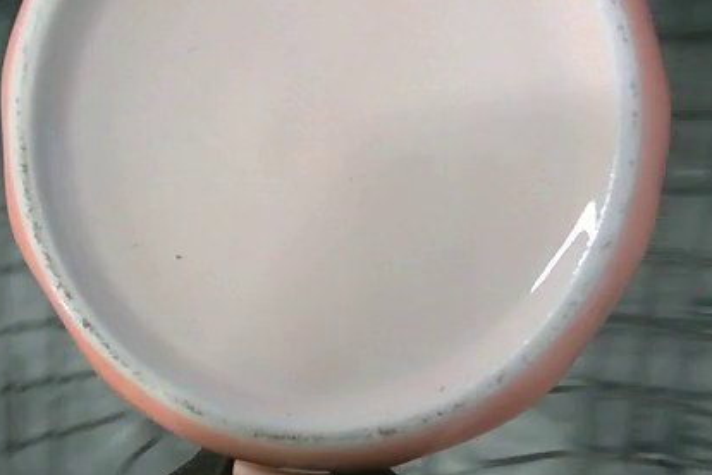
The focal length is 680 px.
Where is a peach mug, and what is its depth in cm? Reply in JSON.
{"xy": [336, 174], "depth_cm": 7.4}
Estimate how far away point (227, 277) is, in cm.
7.6
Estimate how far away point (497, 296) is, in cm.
7.4
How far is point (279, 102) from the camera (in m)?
0.074
